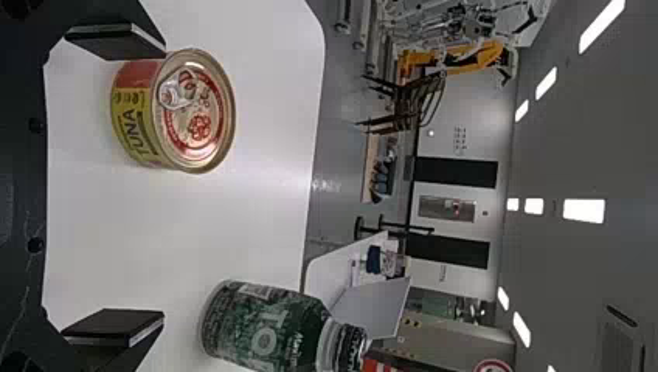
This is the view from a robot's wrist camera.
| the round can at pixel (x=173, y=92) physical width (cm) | 8 |
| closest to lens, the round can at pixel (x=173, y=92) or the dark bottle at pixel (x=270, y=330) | round can |
